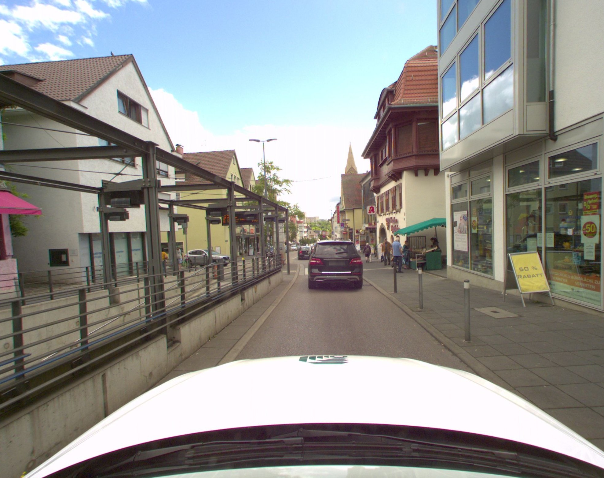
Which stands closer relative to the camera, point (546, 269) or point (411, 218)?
point (546, 269)

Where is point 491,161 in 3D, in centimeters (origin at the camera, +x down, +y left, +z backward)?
(-214, -536, -806)

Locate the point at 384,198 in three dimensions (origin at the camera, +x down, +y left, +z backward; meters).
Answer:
(-3.14, -6.62, -23.17)

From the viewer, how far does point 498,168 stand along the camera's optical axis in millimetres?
7733

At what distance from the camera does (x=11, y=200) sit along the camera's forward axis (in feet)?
37.0

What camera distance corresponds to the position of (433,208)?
54.9ft

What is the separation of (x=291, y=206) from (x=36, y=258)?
14267mm

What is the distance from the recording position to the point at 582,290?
5.90m

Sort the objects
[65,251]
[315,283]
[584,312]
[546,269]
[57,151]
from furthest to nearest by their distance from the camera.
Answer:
1. [65,251]
2. [315,283]
3. [546,269]
4. [584,312]
5. [57,151]

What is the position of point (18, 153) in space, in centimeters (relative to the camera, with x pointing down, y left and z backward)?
(-104, 347, -390)

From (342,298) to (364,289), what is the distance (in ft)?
6.42

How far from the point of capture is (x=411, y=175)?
16.9 metres

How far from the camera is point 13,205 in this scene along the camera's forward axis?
10.9 m

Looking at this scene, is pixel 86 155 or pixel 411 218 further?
pixel 411 218

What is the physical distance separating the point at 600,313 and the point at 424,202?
12.6m

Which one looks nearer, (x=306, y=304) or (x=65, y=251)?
(x=306, y=304)

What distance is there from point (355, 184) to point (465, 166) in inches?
1846

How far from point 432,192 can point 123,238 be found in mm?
18400

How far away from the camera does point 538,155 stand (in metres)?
6.24

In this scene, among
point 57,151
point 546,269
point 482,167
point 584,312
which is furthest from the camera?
point 482,167

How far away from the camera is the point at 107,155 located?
385 centimetres

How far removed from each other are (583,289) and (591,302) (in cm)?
98

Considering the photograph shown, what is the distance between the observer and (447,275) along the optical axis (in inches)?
443
